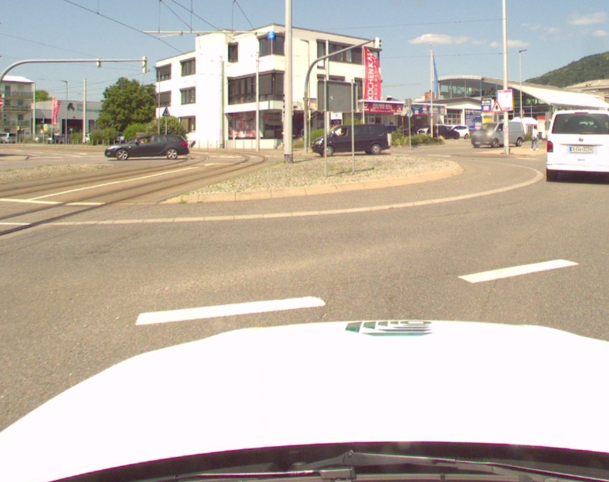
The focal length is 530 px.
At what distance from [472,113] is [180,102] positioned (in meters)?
37.5

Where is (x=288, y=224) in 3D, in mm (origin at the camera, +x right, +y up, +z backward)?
(-205, 267, -8623)

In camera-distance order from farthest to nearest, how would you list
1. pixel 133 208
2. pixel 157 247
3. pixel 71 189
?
pixel 71 189, pixel 133 208, pixel 157 247

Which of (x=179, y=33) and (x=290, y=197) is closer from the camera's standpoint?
(x=290, y=197)

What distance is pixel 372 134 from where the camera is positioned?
31985mm

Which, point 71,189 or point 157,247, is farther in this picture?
point 71,189

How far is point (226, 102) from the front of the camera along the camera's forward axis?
175 feet

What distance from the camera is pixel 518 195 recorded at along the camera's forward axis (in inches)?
432

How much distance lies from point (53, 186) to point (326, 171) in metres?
7.91

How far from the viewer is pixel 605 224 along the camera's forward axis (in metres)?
7.60

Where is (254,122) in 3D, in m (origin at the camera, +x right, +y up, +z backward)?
(-4.71, 11.32, -51.33)

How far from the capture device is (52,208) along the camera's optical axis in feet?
39.4

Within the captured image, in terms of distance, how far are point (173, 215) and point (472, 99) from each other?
208 feet

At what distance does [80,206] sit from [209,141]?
4527 cm

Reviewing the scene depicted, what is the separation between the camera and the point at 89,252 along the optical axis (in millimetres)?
7183

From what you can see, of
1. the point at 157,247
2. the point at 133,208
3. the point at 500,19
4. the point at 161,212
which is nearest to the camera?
the point at 157,247

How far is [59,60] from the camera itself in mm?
34897

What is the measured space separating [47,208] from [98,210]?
4.79 feet

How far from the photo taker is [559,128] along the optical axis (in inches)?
504

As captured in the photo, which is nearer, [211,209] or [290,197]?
[211,209]

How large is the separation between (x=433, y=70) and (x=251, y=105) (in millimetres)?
17857

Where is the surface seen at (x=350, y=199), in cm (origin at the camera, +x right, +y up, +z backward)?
(96, 82, -1080)

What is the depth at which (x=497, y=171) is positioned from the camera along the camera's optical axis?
1603 cm
